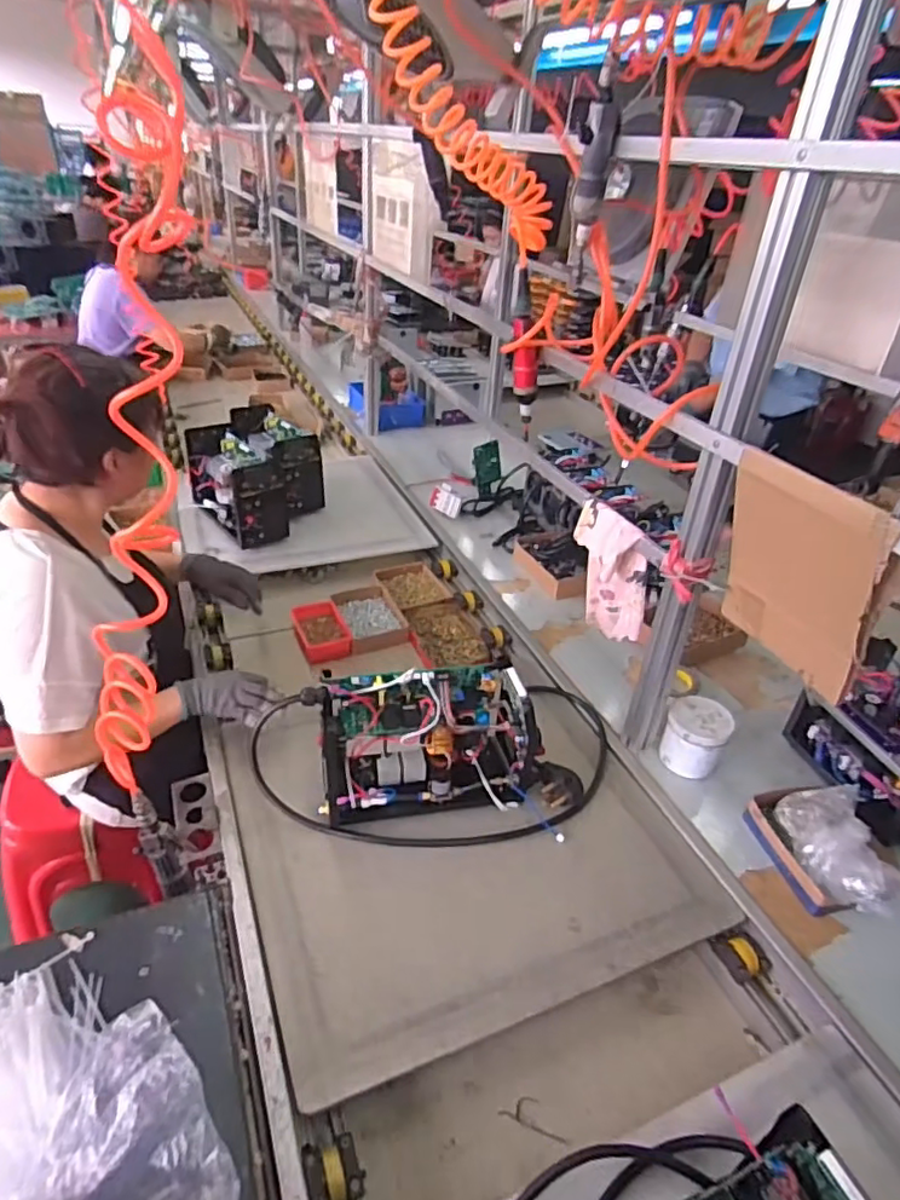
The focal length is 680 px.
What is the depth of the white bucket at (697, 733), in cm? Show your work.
Endpoints: (708, 697), (681, 778)
Real size ≈ 13.4 cm
Size in the image = √((708 − 681)² + (778 − 697)²) = 85 px
Distance from the camera = focal length × real size ÷ size in the image = 680 × 13.4 ÷ 85 = 107.2 cm
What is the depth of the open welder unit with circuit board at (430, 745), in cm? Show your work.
Endpoints: (321, 753), (540, 735)
Real size ≈ 31.8 cm
Size in the image = √((540 − 321)² + (753 − 735)²) = 220 px
Distance from the camera = focal length × real size ÷ size in the image = 680 × 31.8 ÷ 220 = 98.3 cm
